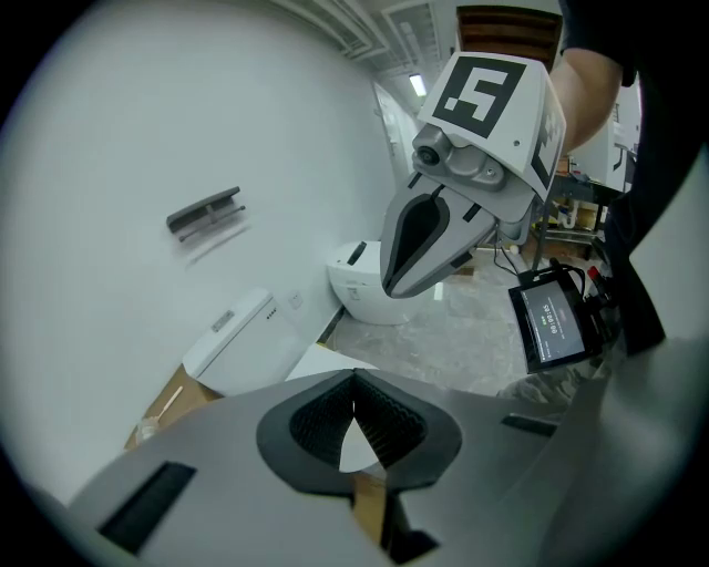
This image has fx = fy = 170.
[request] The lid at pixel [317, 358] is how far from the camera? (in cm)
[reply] around 62.7 cm
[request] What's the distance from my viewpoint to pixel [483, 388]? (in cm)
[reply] around 66.6 cm
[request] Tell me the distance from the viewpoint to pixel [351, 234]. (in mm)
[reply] around 1423 mm
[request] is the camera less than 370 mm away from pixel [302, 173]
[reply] nope
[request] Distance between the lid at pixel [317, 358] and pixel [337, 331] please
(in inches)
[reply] around 25.7 in
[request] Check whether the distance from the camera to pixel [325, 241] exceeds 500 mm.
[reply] yep
